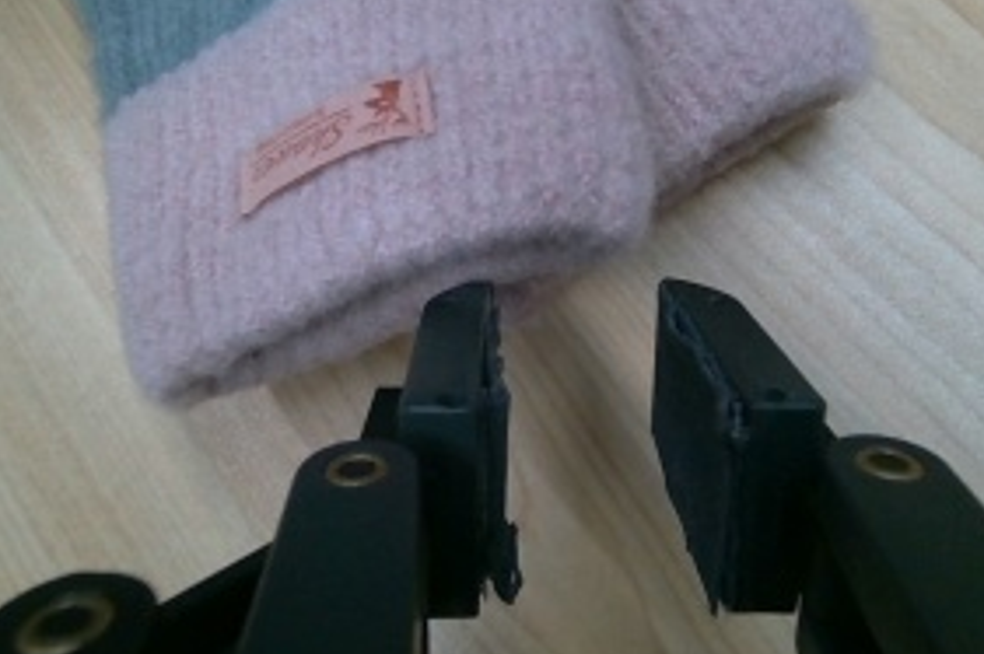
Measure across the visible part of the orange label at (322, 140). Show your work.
True size ~ 3.1 cm
Edges: (243, 176), (429, 94)
Apparent size = sqrt((429 - 243)**2 + (176 - 94)**2) = 203 px
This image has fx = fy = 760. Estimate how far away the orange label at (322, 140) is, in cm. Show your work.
Depth = focal length * true size / apparent size = 760 * 3.1 / 203 = 11.6 cm
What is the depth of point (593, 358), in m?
0.13
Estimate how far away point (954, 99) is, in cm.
13.1
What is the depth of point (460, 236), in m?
0.11
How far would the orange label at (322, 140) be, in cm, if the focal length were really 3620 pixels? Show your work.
Depth = focal length * true size / apparent size = 3620 * 3.1 / 203 = 55.3 cm
